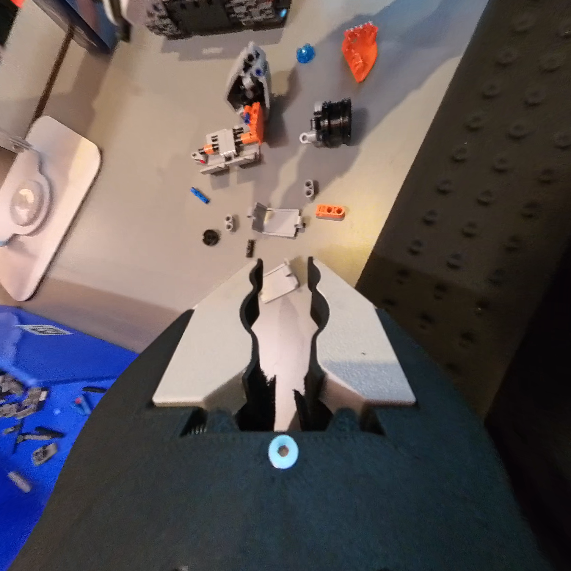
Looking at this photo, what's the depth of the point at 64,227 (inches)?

11.7 inches

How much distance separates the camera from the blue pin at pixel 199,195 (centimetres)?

23.7 centimetres

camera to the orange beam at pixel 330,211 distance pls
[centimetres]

19.8 centimetres

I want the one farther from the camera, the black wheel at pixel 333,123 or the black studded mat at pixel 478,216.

the black wheel

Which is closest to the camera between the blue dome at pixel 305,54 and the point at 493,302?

the point at 493,302

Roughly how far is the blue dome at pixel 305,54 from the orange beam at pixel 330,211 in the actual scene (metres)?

0.147 metres

